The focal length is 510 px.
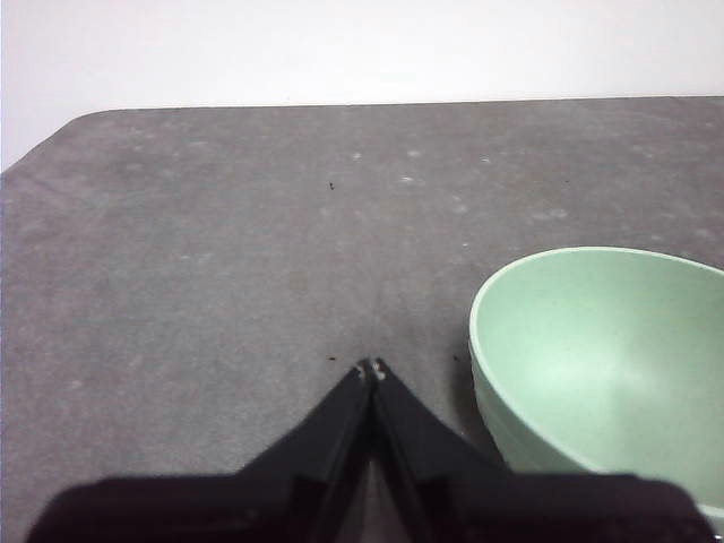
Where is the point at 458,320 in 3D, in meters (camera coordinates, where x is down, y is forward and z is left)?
(0.032, 0.337, -0.058)

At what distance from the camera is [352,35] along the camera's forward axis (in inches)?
27.61

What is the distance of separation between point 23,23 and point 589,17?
0.753m

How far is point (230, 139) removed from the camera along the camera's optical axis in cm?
62.8

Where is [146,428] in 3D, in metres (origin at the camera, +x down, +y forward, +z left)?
(0.081, 0.267, 0.116)

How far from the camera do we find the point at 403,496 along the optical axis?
83 millimetres

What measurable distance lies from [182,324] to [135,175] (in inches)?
10.60

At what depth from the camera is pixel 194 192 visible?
502 mm

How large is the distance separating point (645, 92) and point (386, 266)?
23.75 inches

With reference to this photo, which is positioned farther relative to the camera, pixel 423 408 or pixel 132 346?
pixel 132 346

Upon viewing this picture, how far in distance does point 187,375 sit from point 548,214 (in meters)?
0.328

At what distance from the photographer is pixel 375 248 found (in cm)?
41.3

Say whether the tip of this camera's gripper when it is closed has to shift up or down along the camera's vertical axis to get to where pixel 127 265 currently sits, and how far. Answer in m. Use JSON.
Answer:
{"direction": "up", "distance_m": 0.032}

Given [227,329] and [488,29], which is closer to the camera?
[227,329]

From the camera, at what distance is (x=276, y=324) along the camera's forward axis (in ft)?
1.098

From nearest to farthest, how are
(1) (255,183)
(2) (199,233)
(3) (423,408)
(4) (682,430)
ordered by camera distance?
1. (3) (423,408)
2. (4) (682,430)
3. (2) (199,233)
4. (1) (255,183)

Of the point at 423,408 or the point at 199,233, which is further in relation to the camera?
the point at 199,233

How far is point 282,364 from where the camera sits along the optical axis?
0.304 meters

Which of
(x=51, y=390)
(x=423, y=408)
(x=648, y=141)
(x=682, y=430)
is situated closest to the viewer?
(x=423, y=408)

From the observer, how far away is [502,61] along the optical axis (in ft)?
2.396

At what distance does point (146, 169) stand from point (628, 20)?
2.159 feet

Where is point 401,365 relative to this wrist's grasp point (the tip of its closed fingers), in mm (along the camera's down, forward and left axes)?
(28, 170, -18)

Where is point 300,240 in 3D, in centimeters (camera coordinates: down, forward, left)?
(-2.6, 42.4, 5.8)

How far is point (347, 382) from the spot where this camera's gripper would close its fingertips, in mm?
20

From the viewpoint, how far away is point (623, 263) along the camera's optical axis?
26.6 cm

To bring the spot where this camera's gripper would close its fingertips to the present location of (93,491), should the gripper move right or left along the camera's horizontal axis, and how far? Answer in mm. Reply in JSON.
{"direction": "left", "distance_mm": 30}

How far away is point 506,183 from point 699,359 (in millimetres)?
294
